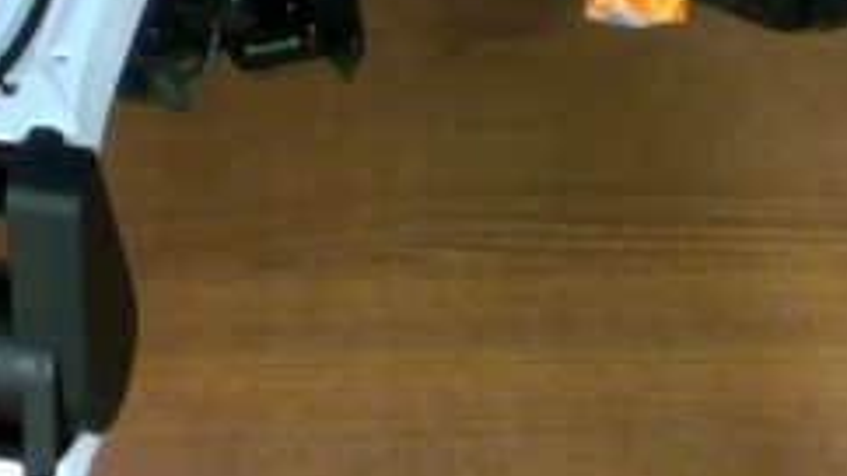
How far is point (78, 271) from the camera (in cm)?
55.9
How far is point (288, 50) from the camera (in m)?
0.847
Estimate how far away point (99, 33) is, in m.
0.614
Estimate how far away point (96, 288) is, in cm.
57.9
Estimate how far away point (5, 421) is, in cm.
59.8
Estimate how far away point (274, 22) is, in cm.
84.1
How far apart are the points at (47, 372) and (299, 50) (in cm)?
30.7
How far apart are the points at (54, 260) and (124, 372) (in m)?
0.085
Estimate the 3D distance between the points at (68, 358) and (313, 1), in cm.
31.7
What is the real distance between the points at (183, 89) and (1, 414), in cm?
36.8
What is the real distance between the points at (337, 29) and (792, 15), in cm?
24.4
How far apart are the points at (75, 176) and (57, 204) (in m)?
0.011
